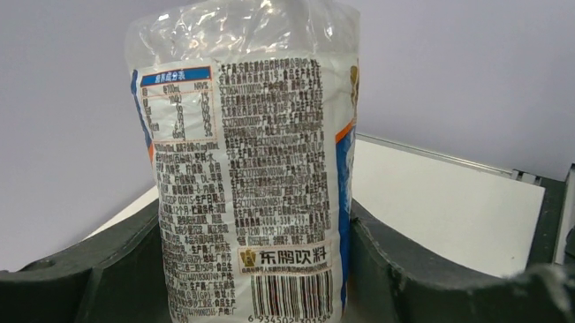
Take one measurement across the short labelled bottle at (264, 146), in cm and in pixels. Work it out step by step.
Real size ~ 5.0 cm
Opposite edges: (147, 146), (353, 146)
Size in the image = 353 - 147 = 206 px
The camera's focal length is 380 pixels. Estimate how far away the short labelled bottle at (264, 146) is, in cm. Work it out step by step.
Depth = focal length * real size / size in the image = 380 * 5.0 / 206 = 9.2 cm
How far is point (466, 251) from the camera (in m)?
0.610
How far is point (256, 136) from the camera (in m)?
0.085
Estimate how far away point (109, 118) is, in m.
0.726
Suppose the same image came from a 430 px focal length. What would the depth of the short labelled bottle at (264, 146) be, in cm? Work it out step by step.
Depth = focal length * real size / size in the image = 430 * 5.0 / 206 = 10.4 cm
